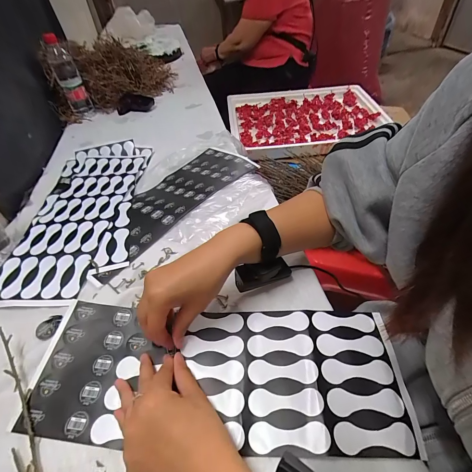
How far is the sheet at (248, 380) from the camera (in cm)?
30.9
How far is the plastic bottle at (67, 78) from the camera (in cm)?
83.0
